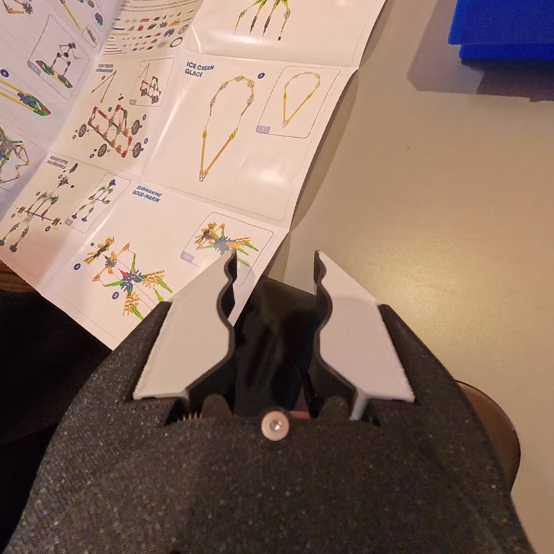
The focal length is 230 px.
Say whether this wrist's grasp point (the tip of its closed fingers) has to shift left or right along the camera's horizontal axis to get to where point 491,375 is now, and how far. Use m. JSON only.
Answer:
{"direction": "right", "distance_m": 0.121}

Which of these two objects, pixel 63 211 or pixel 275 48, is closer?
pixel 275 48

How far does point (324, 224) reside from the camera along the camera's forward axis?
17.8cm

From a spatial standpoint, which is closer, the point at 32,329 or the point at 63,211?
the point at 32,329

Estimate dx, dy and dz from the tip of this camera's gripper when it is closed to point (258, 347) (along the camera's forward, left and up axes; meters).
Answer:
(0.012, 0.013, -0.065)

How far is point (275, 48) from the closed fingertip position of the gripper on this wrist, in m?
0.204

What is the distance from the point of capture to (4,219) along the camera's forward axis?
0.962ft

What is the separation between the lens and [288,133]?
195mm

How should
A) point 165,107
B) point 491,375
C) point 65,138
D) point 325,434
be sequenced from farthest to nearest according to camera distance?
1. point 65,138
2. point 165,107
3. point 491,375
4. point 325,434

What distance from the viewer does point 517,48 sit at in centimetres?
13.6

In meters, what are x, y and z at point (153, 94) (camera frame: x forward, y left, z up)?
(0.265, 0.141, 0.208)

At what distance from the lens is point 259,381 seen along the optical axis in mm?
160

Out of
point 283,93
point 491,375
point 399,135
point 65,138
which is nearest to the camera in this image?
point 491,375

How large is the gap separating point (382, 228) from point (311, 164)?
78 mm

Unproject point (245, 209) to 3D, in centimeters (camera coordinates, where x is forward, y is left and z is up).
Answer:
(19.9, 2.7, 5.7)

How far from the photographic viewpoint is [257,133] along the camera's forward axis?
0.206 metres

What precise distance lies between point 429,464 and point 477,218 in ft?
0.511

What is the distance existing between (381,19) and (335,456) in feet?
0.943

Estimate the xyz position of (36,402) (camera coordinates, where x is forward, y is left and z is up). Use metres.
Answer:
(0.204, 0.211, -0.110)

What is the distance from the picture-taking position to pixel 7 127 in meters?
0.289

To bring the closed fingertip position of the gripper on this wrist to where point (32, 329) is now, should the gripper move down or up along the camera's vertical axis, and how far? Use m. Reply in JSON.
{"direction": "down", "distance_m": 0.067}

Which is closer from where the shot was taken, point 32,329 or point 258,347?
point 258,347

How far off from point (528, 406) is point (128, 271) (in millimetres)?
292

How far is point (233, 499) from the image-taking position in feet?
0.135

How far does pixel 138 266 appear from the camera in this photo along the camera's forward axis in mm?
209

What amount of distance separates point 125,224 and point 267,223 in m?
0.150

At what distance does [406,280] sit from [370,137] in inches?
4.39
